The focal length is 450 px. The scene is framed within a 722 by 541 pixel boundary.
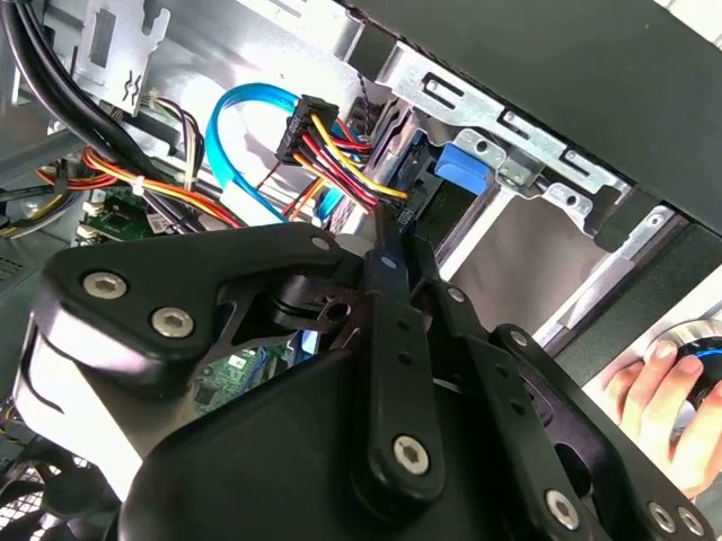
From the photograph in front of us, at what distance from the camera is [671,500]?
84 mm

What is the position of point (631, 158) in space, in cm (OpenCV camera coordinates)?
(7.5, -3.0, 12.2)

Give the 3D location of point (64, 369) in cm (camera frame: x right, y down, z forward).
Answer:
(-4.6, 1.6, 6.8)

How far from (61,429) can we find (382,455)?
0.055 m

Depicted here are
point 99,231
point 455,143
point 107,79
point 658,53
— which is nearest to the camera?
point 658,53

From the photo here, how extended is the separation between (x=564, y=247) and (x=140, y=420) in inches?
6.95

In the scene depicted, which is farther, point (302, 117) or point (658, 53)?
point (302, 117)

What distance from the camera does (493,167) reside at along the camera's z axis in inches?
5.57

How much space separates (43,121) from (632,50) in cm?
25.2

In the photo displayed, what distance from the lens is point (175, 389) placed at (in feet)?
0.231

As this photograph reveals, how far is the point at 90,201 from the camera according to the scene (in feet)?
0.988

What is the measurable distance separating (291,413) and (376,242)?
0.244 ft

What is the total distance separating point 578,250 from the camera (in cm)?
17.5

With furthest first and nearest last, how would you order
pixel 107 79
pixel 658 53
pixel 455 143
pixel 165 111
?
pixel 165 111, pixel 107 79, pixel 455 143, pixel 658 53

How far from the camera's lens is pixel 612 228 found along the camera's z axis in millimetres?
139

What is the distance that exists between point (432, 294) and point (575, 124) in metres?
0.060

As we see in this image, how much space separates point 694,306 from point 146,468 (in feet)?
1.374

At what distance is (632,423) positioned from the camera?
0.356m

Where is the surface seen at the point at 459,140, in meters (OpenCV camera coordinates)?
(0.031, -0.039, 0.137)

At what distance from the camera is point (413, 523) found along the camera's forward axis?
0.063 metres

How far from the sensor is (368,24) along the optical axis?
112 mm

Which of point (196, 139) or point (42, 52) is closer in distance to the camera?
point (42, 52)
